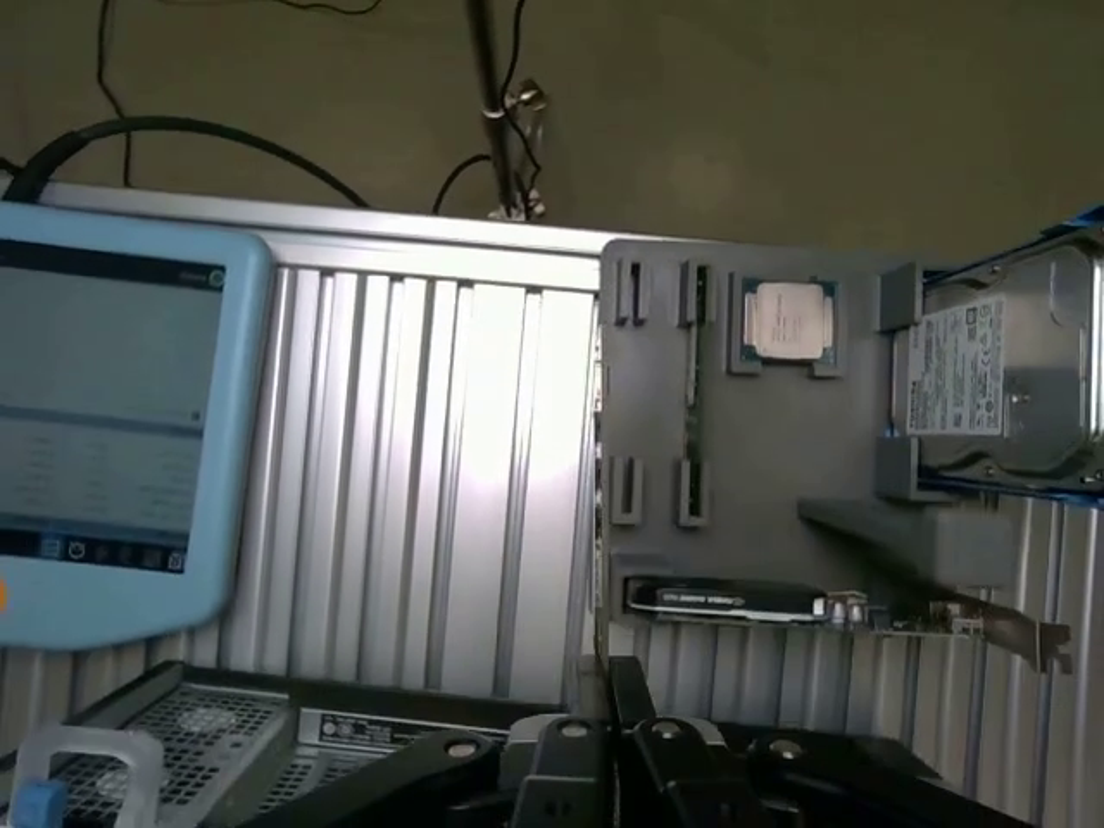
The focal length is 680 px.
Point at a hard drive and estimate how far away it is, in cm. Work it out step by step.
Location: (999, 366)
Opposite edges: (997, 257), (997, 487)
Size in pixels = 487 − 257 = 230 px
Actual size ≈ 10.3 cm
Distance = focal length × actual size / size in pixels = 680 × 10.3 / 230 = 30.5 cm
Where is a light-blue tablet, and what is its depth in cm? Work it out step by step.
Location: (112, 433)
Opposite edges: (136, 218), (136, 639)
Size in pixels = 639 − 218 = 421 px
Actual size ≈ 22.0 cm
Distance = focal length × actual size / size in pixels = 680 × 22.0 / 421 = 35.5 cm
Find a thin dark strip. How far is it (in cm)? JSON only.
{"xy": [694, 366], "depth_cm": 38.2}
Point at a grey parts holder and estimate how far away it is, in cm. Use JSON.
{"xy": [759, 468], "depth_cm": 38.9}
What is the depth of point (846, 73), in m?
1.283
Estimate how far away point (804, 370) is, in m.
0.391
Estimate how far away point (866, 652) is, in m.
0.395
